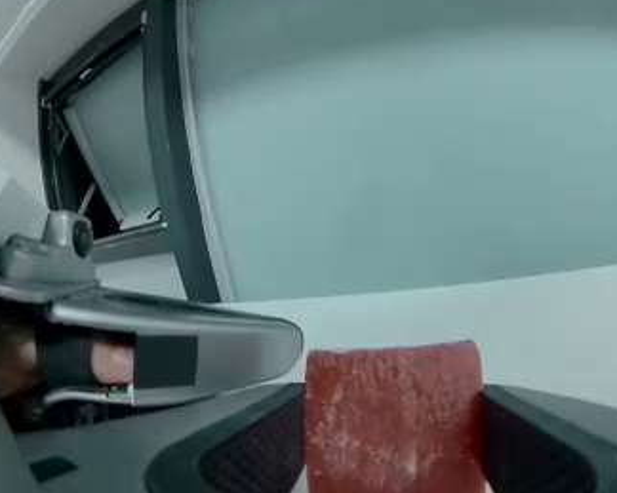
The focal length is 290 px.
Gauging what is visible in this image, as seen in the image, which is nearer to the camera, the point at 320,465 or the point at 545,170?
the point at 320,465

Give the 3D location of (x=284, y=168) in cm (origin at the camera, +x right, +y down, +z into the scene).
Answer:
(-7.4, -22.7, 84.5)

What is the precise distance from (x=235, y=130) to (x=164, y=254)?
47.4 centimetres

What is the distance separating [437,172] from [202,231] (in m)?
0.744

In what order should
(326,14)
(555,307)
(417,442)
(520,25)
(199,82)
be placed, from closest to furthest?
(417,442) < (555,307) < (520,25) < (326,14) < (199,82)

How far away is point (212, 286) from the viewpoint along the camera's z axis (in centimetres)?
97.1

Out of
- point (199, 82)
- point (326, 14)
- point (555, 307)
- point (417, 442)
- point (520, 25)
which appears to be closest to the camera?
point (417, 442)

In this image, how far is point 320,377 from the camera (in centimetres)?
9.4

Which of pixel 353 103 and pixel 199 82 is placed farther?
pixel 199 82

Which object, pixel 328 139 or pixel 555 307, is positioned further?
pixel 328 139

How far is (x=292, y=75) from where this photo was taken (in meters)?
0.774

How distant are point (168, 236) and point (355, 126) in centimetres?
68.4

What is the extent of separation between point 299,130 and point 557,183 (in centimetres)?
73.4

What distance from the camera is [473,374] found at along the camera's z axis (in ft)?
0.259

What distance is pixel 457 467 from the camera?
2.71 inches

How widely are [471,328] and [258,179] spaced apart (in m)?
0.748

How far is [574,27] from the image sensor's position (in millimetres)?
443

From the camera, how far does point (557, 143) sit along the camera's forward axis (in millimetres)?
545

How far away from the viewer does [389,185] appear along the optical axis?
74.3 cm

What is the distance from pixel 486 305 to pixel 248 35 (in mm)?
970

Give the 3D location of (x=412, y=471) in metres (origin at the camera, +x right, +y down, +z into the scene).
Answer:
(0.029, 0.072, 0.073)

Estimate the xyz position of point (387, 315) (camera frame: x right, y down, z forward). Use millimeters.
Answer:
(107, 97, 383)

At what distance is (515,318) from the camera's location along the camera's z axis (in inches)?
11.00
